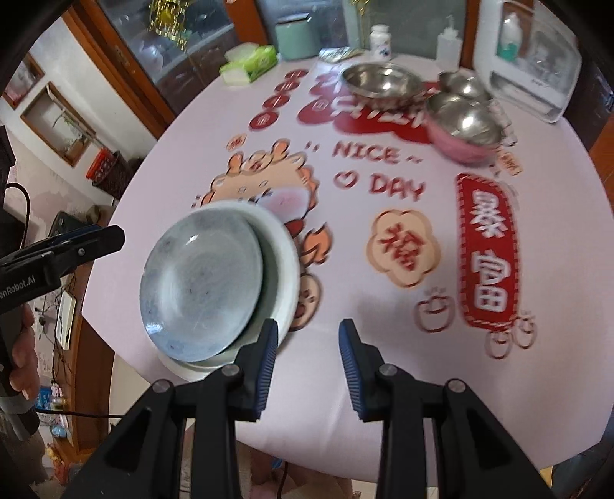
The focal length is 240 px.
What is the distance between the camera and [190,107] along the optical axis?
1.553 feet

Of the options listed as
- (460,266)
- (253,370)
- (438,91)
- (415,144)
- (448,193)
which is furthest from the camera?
(438,91)

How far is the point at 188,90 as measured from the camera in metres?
0.761

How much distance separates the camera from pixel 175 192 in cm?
34.6

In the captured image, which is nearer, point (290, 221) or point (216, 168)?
point (290, 221)

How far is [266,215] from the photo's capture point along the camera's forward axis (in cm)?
26.5

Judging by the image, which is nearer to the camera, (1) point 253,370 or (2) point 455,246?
(1) point 253,370

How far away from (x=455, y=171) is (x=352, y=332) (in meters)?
0.289

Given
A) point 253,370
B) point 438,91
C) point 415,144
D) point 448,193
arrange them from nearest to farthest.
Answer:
1. point 253,370
2. point 448,193
3. point 415,144
4. point 438,91

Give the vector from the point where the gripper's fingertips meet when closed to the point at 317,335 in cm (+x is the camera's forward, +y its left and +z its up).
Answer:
(9.9, -0.8, -3.5)

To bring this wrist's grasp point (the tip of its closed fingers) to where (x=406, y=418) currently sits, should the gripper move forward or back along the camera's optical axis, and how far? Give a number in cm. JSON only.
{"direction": "back", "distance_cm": 7.6}

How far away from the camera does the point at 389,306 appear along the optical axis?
0.736 ft

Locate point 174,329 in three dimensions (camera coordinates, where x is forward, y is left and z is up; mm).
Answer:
(239, 159, -78)

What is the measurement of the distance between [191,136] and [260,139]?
194 millimetres

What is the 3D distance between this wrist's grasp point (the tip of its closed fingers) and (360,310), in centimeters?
11.3

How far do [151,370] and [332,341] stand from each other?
25.2 centimetres

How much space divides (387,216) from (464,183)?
13.1 cm

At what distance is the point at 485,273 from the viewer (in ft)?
0.694

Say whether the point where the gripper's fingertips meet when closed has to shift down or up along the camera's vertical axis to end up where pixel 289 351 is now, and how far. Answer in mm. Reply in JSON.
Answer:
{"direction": "down", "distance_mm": 53}

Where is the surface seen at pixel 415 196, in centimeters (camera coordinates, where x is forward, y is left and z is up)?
(25.9, -13.2, 8.4)

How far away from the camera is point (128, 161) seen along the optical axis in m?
1.101

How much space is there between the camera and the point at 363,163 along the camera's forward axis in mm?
289

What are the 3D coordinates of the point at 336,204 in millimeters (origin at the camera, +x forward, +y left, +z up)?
(275, -34, 72)

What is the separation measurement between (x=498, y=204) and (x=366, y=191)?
19.1 centimetres

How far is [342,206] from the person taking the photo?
272 millimetres

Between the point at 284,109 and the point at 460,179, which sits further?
the point at 284,109

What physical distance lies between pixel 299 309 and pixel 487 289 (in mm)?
213
